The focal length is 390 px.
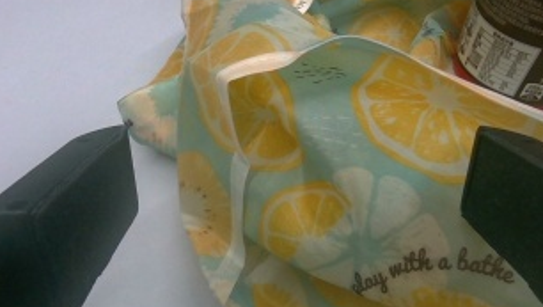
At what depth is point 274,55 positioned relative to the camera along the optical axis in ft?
0.371

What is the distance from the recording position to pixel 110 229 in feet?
0.280

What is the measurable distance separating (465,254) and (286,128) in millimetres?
61

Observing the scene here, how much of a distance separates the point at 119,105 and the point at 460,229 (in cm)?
13.6

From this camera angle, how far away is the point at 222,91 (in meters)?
0.112

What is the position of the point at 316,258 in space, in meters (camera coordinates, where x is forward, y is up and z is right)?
(0.106, -0.029, 0.013)

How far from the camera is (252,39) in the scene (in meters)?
0.119

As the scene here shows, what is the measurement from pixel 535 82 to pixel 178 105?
14.8cm

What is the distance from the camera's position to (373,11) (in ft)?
0.681

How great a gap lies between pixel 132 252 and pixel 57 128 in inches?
3.35

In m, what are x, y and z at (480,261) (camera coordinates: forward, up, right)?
(0.094, -0.027, 0.052)

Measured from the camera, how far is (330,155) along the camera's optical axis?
0.107m

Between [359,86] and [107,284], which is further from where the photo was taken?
[107,284]

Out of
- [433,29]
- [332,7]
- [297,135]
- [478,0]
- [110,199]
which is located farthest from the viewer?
[332,7]

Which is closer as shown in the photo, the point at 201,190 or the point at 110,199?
the point at 110,199

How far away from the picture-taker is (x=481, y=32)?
167 mm

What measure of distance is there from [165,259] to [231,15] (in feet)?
0.310

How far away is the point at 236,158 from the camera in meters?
0.123

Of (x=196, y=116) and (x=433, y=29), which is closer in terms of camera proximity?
(x=196, y=116)

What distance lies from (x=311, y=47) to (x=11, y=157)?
0.156 metres

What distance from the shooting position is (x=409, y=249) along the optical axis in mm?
98

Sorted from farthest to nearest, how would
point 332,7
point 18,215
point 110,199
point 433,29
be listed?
1. point 332,7
2. point 433,29
3. point 110,199
4. point 18,215

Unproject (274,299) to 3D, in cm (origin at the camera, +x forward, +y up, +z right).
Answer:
(12.9, -4.9, 0.1)
